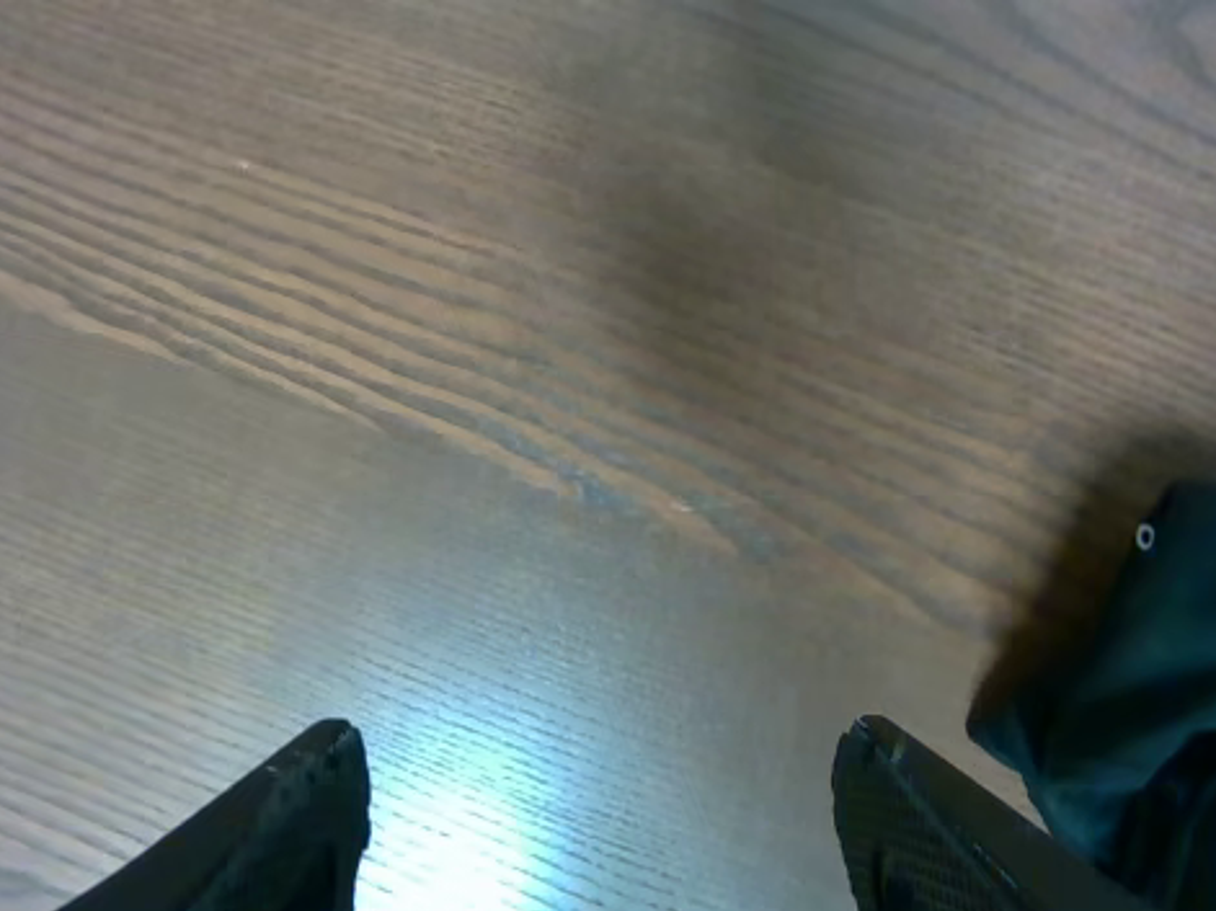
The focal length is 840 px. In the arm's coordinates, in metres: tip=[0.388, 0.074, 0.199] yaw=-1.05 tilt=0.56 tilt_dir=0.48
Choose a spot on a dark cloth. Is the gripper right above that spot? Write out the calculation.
Dark cloth: pixel (1214, 747)
Where the gripper would land: (589, 619)
Error right in the picture ≈ 0.207 m
Error up in the picture ≈ -0.039 m
Picture right, in the arm's axes = (cos(yaw), sin(yaw)) = (cos(-1.05), sin(-1.05)) = (0.498, -0.867)
Picture up, in the arm's axes = (-sin(yaw), cos(yaw)) = (0.867, 0.498)
Move = error right · picture right + error up · picture up = 0.207 · (0.498, -0.867) + (-0.039) · (0.867, 0.498) = (0.069, -0.199) m
Goal = tip + move = (0.388, 0.074) + (0.069, -0.199) = (0.457, -0.125) m
Distance to move = √(0.069² + (-0.199)²) = 0.211 m
Lined up (within 0.02 m)? 0.211 ≥ 0.02, so no
